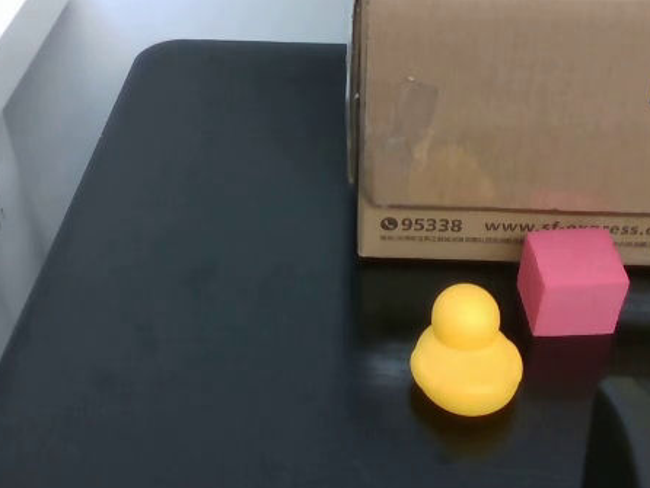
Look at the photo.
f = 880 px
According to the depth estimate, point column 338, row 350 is 401 mm from the camera.
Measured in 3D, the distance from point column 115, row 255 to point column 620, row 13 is 262 mm.
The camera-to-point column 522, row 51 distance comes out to 356 mm.
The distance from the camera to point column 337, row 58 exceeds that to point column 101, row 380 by 213 mm.
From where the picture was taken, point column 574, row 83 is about 366 mm away.
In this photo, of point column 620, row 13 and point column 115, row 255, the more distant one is point column 115, row 255.
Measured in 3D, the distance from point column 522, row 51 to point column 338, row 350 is 153 mm.
